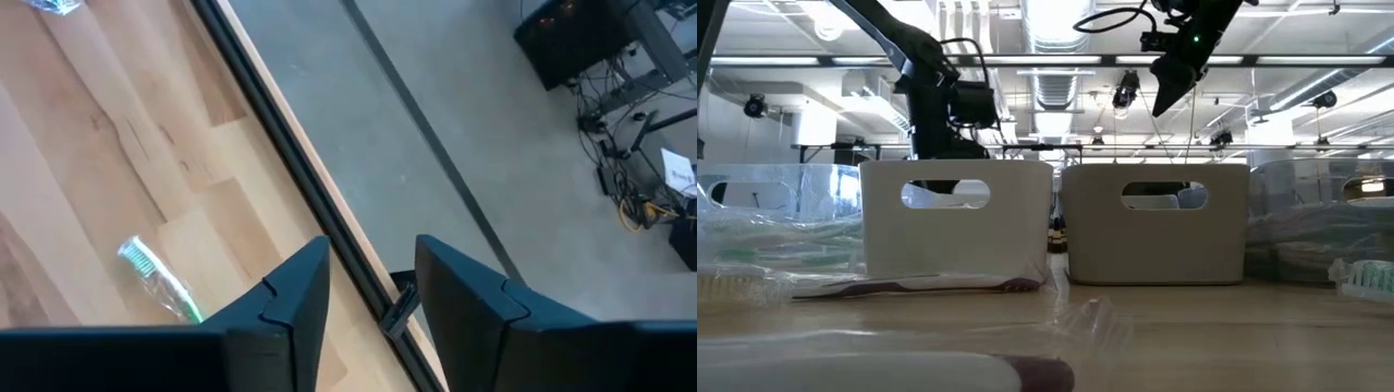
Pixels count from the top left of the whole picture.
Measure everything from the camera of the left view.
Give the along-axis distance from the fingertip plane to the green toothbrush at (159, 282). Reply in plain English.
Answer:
The forward distance from the fingertips along the approach axis to the green toothbrush at (159, 282) is 6 inches.
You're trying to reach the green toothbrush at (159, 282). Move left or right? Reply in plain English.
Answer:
With the gripper as reference, the green toothbrush at (159, 282) sits to the left.
